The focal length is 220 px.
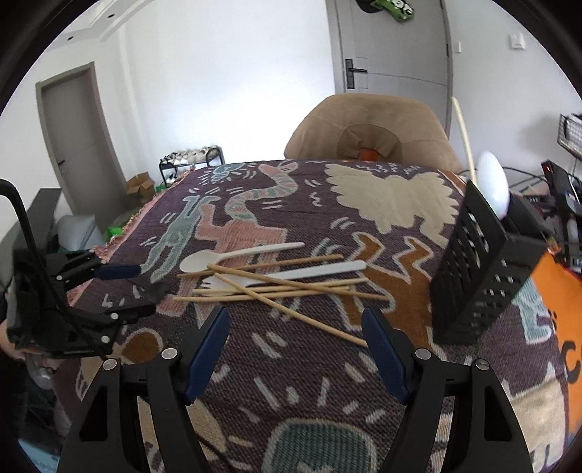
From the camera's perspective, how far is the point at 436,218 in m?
0.286

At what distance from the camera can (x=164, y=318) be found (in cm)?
20.7

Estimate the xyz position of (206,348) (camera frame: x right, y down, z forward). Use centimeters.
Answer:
(-3.5, 3.8, 7.7)

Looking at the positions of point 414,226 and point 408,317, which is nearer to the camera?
point 408,317

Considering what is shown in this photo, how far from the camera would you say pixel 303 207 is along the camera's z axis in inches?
13.34

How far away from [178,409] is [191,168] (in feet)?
2.317

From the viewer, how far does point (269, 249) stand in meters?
0.264

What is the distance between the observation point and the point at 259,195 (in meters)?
0.386

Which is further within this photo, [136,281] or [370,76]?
[370,76]

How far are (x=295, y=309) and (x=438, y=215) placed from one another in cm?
26.0

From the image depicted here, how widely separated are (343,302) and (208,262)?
160 millimetres

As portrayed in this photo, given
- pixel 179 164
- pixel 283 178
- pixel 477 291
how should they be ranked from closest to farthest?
pixel 477 291, pixel 283 178, pixel 179 164

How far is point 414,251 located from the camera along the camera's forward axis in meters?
0.243

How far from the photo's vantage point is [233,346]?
7.12 inches

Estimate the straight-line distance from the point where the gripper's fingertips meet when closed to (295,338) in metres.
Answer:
0.066

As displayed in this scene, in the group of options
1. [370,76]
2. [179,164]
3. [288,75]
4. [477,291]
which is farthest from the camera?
[179,164]

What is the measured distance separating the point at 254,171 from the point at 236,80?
57.82 inches

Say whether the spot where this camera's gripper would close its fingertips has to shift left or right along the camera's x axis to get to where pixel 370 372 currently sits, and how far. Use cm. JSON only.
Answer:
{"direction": "right", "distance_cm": 5.8}

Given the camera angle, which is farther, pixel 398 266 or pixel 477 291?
pixel 398 266

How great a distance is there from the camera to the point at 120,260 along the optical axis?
291mm

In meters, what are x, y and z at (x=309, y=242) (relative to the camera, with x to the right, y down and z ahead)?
(0.017, -0.010, 0.276)

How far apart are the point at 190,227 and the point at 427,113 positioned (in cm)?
67.1

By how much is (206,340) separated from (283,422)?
0.104 metres

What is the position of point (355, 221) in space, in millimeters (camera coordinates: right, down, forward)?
(84, -41, 299)

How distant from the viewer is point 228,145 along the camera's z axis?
174.7 centimetres

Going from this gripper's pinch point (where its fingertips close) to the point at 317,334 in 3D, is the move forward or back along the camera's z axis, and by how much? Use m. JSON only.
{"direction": "forward", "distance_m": 0.055}

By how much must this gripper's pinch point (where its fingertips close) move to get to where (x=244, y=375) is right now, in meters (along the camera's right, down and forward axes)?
(-0.042, 0.065, 0.030)
